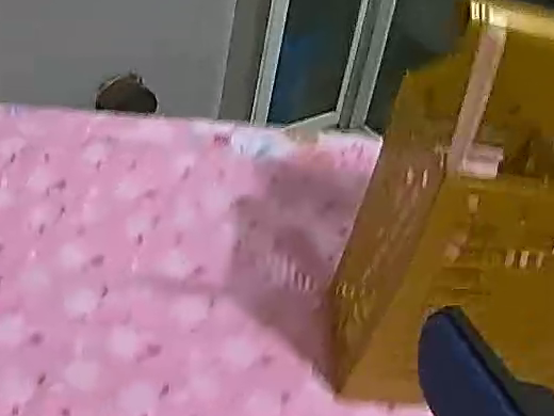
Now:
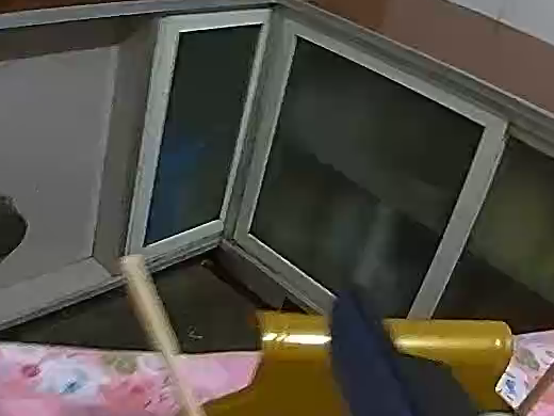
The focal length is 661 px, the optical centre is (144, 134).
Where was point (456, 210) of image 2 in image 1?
out of view
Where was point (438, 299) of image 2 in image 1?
hidden
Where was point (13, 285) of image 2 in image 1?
hidden
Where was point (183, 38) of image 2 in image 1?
out of view
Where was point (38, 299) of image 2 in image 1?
hidden
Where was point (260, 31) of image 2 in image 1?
out of view
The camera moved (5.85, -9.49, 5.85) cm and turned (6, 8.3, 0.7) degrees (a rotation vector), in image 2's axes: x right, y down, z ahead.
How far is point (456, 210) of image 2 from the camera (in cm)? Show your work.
Same point in image 1: out of view, so can't triangulate
Depth ≈ 110.3 cm
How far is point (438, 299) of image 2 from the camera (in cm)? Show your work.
Same point in image 1: hidden, so can't triangulate
Depth ≈ 116.7 cm
